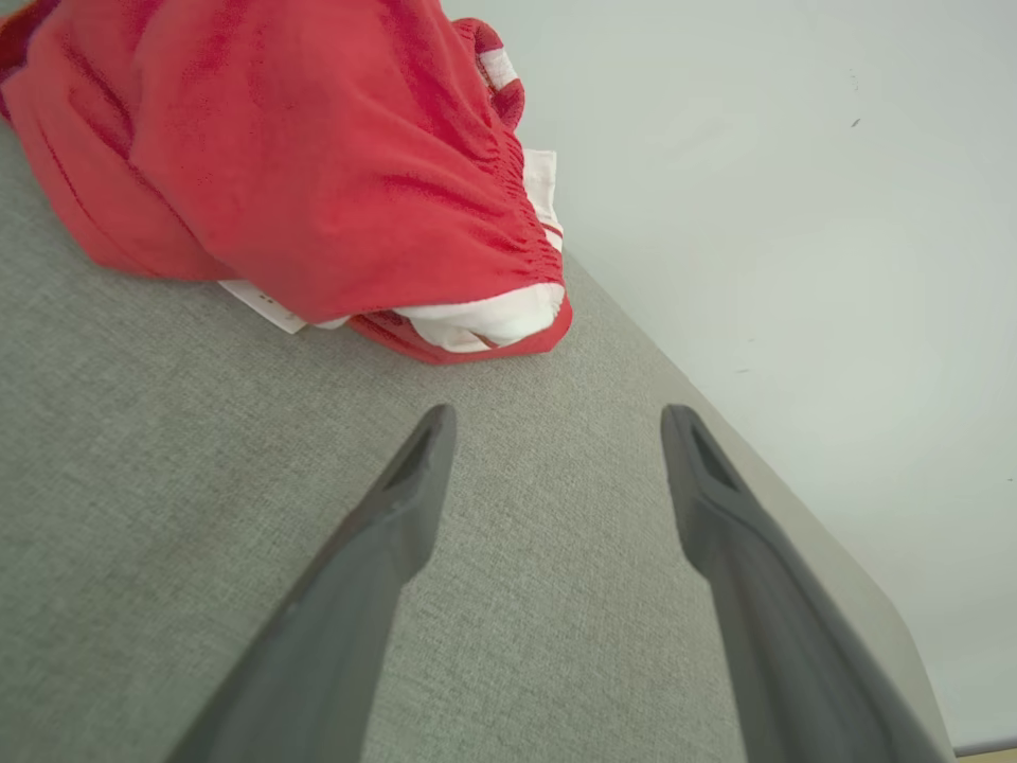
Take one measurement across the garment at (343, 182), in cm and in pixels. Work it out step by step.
Physical span ~ 20.6 cm
Opposite edges: (38, 182), (552, 182)
Span in pixels = 552 - 38 = 514 px
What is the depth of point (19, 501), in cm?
11.3
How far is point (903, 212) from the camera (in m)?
0.506
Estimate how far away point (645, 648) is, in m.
0.227
